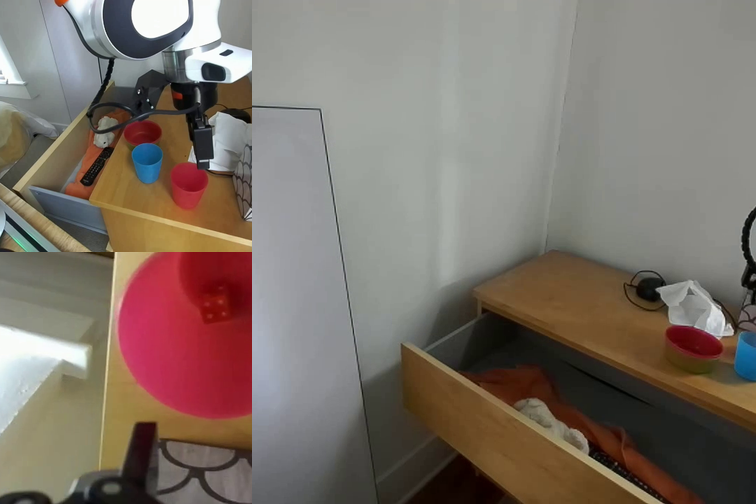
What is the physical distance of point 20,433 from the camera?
540mm

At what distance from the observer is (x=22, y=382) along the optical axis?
1.887 feet

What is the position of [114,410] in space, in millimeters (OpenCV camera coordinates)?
(-7, 21, 319)

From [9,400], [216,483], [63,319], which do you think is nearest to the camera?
[216,483]

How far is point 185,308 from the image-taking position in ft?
0.85

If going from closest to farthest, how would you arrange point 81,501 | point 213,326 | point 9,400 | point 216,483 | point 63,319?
point 81,501 < point 213,326 < point 216,483 < point 9,400 < point 63,319

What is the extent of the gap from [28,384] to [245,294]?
36.4 cm

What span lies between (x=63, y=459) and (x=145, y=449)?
1.442 feet

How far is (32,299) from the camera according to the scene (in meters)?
0.89

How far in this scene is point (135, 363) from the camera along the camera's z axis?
206 mm

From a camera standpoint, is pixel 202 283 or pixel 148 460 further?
pixel 202 283

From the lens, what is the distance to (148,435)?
0.15 m

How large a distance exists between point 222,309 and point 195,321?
0.02m

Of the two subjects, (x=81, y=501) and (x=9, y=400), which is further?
(x=9, y=400)

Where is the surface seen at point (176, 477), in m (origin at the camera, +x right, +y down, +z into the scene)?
(0.031, 0.060, 0.287)

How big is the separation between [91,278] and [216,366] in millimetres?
817

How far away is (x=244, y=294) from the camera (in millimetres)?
258

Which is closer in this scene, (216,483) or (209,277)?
(209,277)

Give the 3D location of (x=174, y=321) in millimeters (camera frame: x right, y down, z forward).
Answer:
(25, -28, 244)

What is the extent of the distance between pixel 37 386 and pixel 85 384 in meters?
0.11

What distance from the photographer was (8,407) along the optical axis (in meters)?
0.53

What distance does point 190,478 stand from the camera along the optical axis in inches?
11.23

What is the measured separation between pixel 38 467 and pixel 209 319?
13.78 inches
